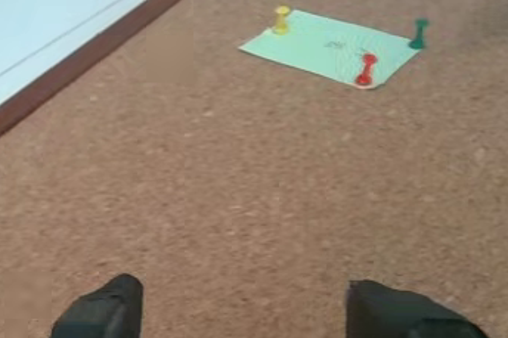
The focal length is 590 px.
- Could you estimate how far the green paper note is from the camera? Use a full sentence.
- In this image, the depth of the green paper note is roughly 11.0 in.
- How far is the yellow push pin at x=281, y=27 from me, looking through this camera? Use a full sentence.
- The distance between the lens and the yellow push pin at x=281, y=27 is 11.8 in.
